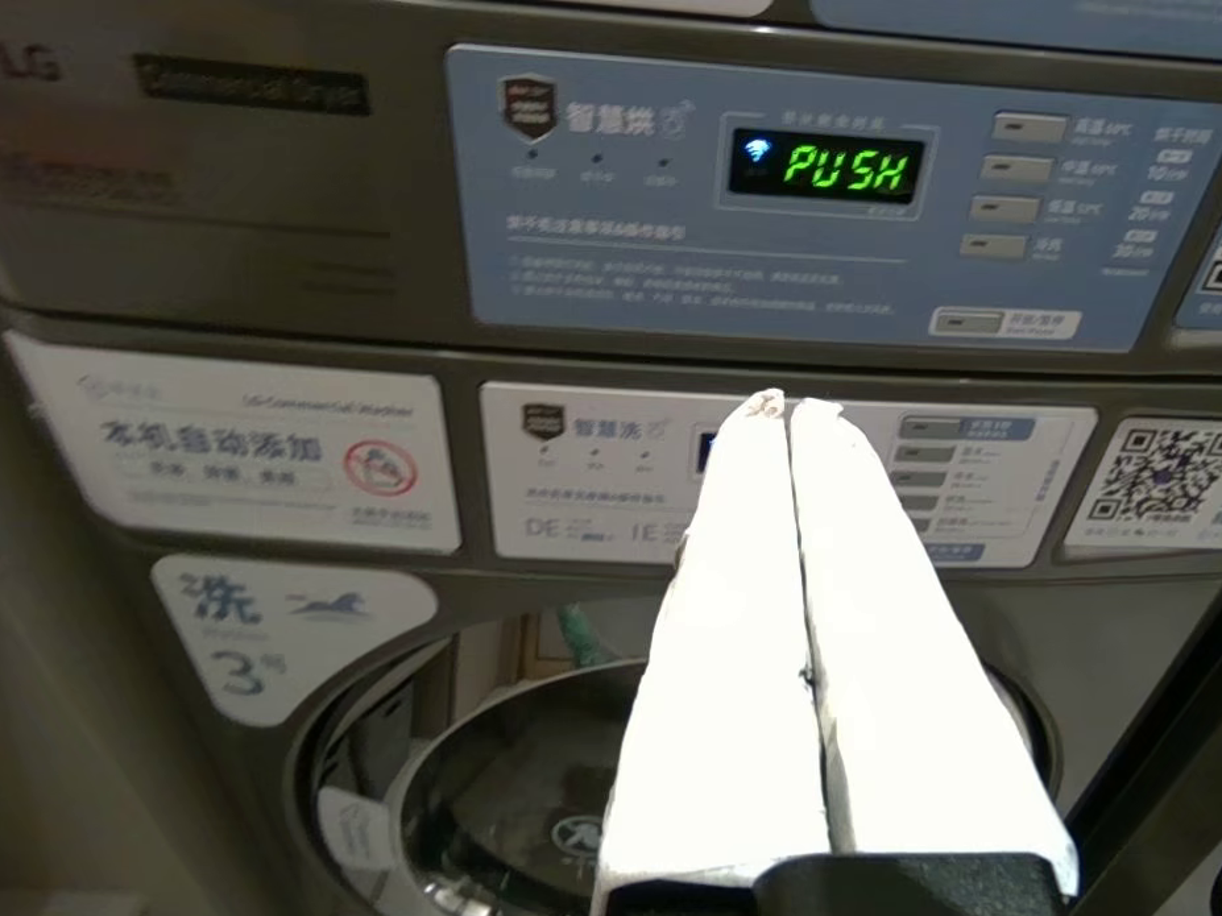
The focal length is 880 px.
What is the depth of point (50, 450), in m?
0.43
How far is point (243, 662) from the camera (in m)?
0.51
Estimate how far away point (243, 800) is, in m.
0.63
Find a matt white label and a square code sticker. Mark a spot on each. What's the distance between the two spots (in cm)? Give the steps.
Matt white label: pixel (240, 450), depth ≈ 40.3 cm
Square code sticker: pixel (1189, 472), depth ≈ 44.1 cm
Difference in the image plane ≈ 46.0 cm
Depth difference = 44.1 - 40.3 = 3.8 cm
Total distance = √(difference in the image plane² + depth difference²) = √(46.0² + 3.8²) = 46.2 cm
